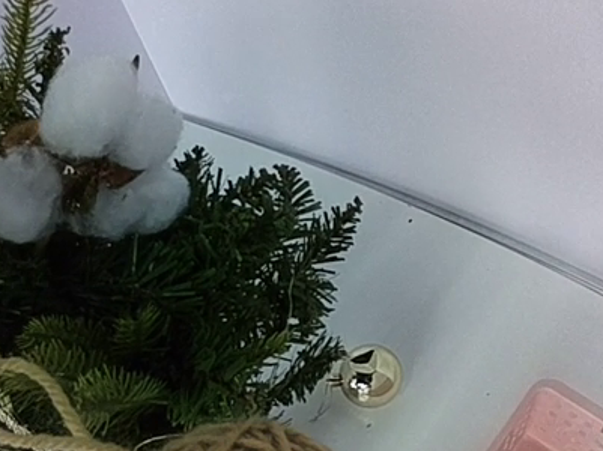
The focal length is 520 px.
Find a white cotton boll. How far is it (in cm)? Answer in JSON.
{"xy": [148, 142], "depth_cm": 17.1}
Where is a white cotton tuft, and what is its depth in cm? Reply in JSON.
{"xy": [90, 96], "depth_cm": 14.2}
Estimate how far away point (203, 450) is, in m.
0.09
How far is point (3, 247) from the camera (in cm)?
18.5
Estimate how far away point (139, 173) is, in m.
0.18
